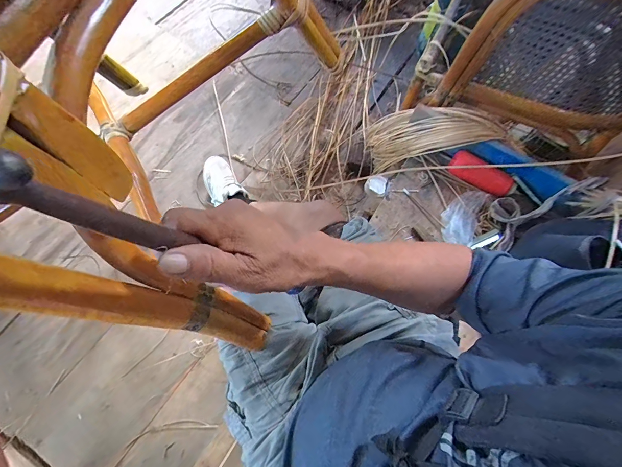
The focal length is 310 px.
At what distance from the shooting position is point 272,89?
1.182m

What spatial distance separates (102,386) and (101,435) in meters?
0.111

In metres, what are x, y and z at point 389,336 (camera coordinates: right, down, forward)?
(0.117, 0.154, 0.466)

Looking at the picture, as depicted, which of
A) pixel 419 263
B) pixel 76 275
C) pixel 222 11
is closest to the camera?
pixel 76 275

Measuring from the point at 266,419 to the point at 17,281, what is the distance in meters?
0.327

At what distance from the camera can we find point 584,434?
17.8 cm

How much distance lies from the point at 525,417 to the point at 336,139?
1.000 meters

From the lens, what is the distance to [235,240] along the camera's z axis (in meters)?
0.206

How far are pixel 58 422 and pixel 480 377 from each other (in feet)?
3.139

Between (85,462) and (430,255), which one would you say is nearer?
(430,255)

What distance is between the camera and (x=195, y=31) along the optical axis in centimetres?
120.3

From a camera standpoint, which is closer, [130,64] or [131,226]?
[131,226]

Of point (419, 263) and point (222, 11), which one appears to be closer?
point (419, 263)

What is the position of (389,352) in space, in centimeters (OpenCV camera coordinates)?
(9.0, 13.6, 35.5)

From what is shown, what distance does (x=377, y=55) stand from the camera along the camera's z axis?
123.9 centimetres

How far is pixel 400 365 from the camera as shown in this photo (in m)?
0.332

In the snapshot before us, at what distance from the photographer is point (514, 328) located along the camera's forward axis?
27.2 centimetres

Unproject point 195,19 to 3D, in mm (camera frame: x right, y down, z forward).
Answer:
(-457, -846, 1228)

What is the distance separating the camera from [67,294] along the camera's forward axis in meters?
0.193

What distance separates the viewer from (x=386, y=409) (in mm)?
300

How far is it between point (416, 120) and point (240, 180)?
1.906 ft

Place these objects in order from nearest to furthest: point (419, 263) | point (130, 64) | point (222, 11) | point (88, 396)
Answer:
point (419, 263) → point (88, 396) → point (130, 64) → point (222, 11)

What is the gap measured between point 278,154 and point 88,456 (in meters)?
0.954
